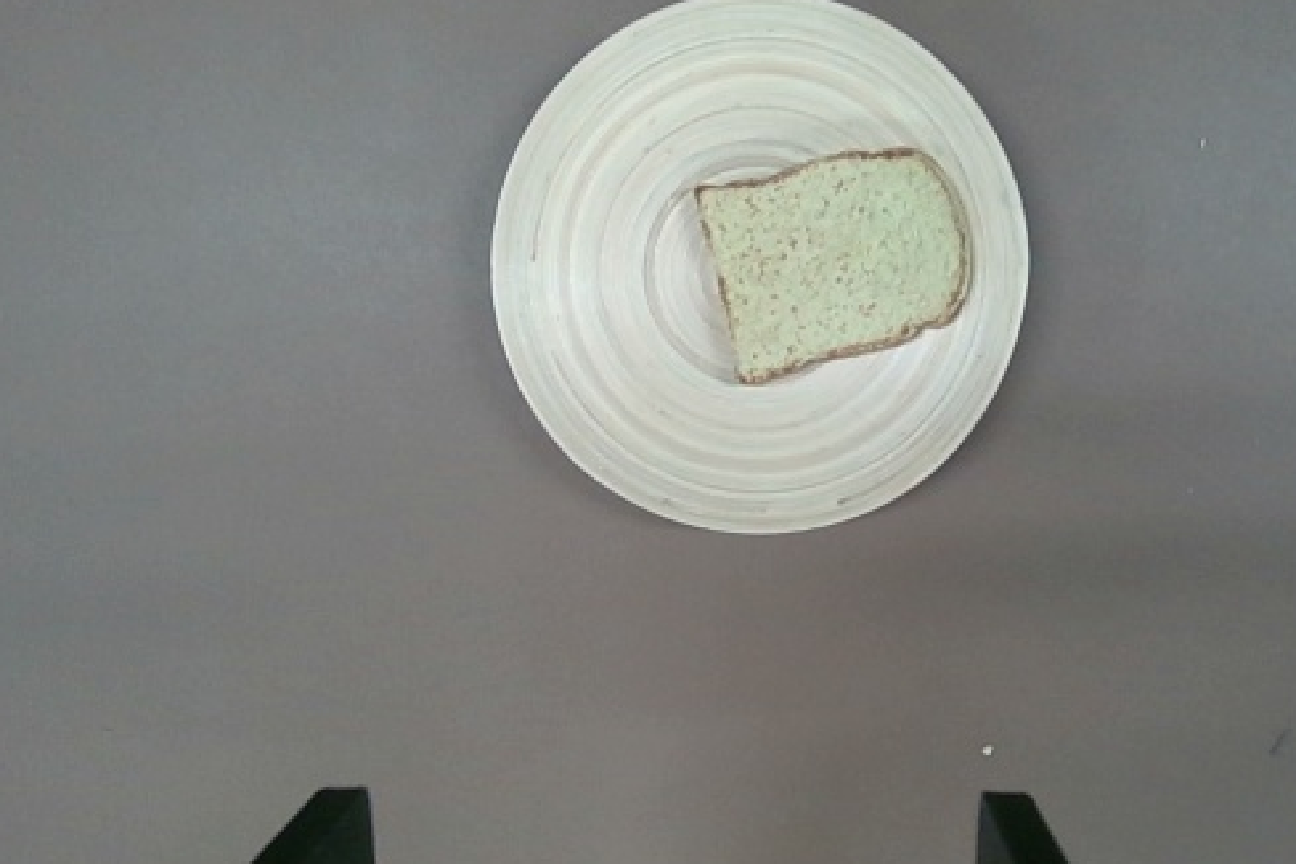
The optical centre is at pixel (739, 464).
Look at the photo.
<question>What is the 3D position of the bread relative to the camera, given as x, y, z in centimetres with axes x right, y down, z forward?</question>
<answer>(5.7, -11.9, 57.8)</answer>
